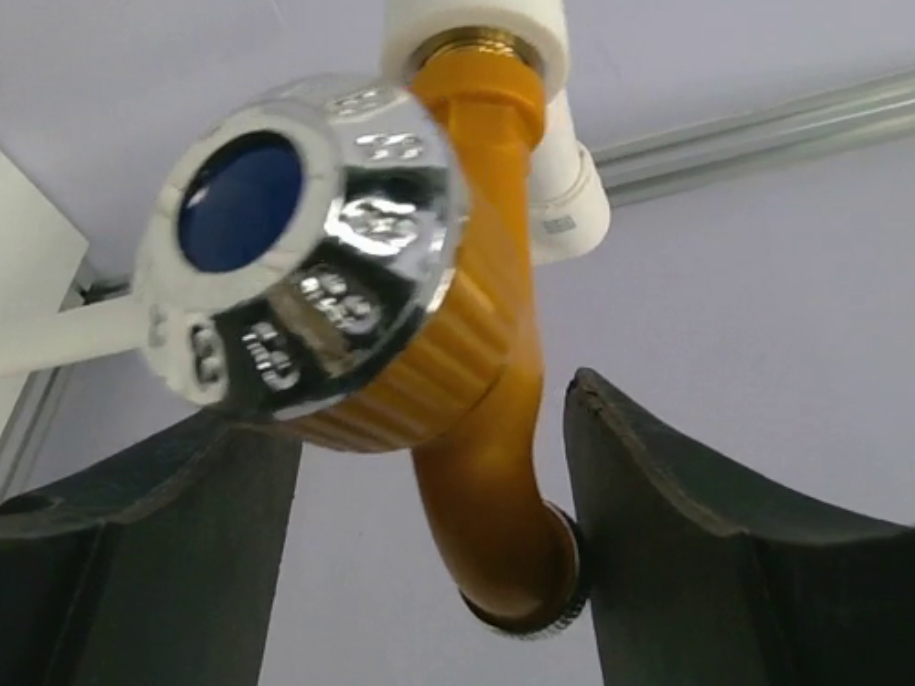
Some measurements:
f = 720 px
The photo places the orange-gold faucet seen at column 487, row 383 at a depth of nine centimetres.
